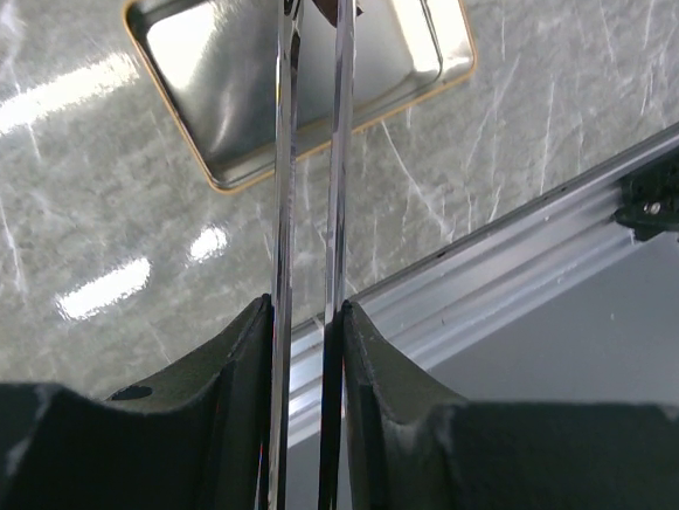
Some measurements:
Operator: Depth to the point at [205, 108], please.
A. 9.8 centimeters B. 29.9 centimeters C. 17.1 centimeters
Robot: B
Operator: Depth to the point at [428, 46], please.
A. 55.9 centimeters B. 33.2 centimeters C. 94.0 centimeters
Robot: B
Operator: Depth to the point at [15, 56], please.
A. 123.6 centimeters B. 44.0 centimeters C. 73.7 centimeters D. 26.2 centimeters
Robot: D
